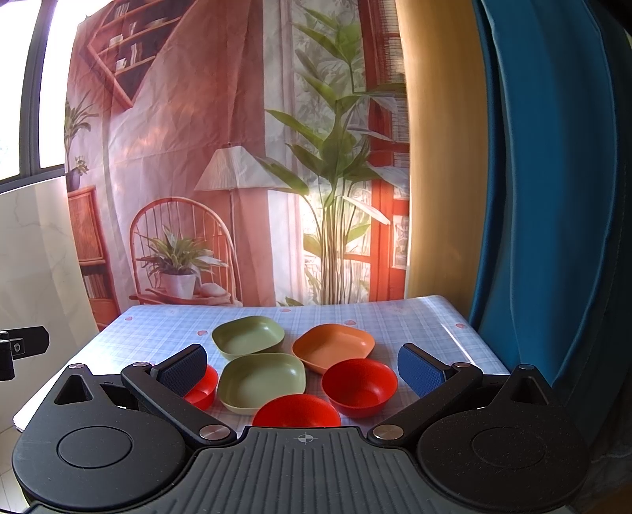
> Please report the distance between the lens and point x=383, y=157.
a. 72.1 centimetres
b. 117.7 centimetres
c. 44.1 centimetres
a
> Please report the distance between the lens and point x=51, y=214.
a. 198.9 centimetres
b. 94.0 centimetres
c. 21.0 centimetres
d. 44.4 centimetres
b
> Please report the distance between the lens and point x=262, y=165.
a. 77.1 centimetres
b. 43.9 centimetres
a
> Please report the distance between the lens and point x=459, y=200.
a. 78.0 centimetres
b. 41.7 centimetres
a
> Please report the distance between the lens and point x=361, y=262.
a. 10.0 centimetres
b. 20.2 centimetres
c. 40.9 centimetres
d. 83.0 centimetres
d
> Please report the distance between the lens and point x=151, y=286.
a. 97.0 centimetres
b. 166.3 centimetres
a
